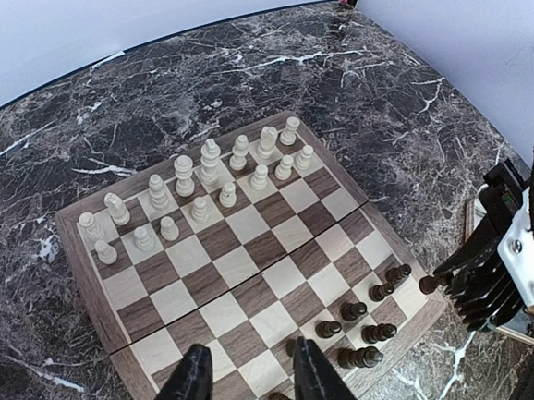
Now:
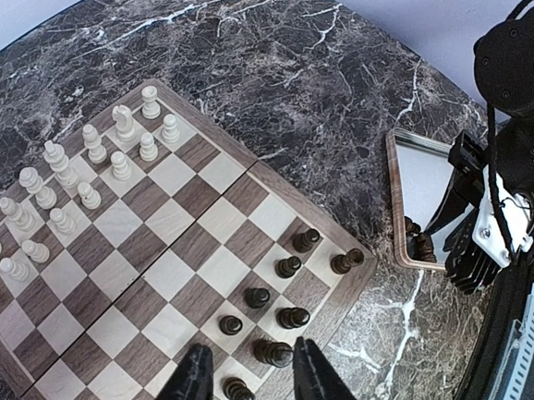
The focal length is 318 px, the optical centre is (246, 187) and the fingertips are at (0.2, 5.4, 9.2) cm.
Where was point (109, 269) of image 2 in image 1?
[233, 260]
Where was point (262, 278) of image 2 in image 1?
[357, 297]
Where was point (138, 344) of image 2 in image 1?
[243, 329]
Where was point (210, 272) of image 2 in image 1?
[317, 282]
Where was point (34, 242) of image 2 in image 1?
[172, 220]
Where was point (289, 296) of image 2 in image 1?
[375, 317]
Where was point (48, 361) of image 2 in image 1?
[152, 327]
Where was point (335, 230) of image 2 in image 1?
[419, 272]
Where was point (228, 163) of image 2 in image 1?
[345, 197]
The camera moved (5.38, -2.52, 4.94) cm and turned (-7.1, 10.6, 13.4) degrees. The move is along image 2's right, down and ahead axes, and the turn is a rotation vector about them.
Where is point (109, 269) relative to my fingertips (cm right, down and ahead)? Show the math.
Match in image 1: (233, 260)
Lens distortion: too large to triangulate
Depth ≈ 21.9 cm
Right of the camera ≈ -10.3 cm
Down from the camera ≈ 6.2 cm
Offset = (right, down, depth) - fingertips = (-10.3, 6.2, 21.9) - (0.2, 5.4, 9.2) = (-10.5, 0.8, 12.7) cm
If I closed now, would that point be between the fingertips? no
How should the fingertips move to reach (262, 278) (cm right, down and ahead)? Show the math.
Match in image 1: (357, 297)
Lens distortion: too large to triangulate
Depth ≈ 23.8 cm
Right of the camera ≈ 1.3 cm
Down from the camera ≈ 7.1 cm
Offset = (right, down, depth) - fingertips = (1.3, 7.1, 23.8) - (0.2, 5.4, 9.2) = (1.1, 1.7, 14.6) cm
If I closed now, would that point be between the fingertips? no
